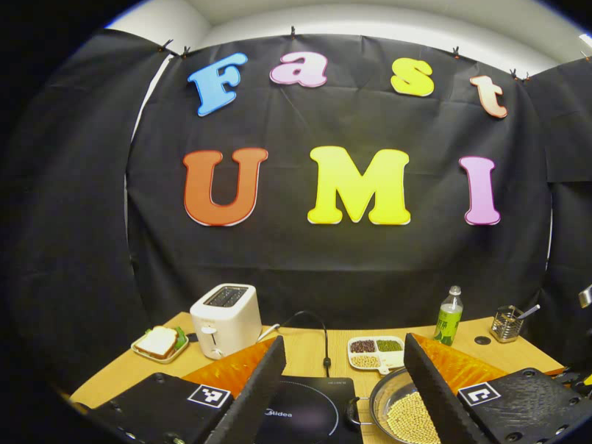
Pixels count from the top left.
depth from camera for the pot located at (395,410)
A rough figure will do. 8 in.
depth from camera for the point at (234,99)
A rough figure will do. 30 in.
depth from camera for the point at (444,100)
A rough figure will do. 26 in.
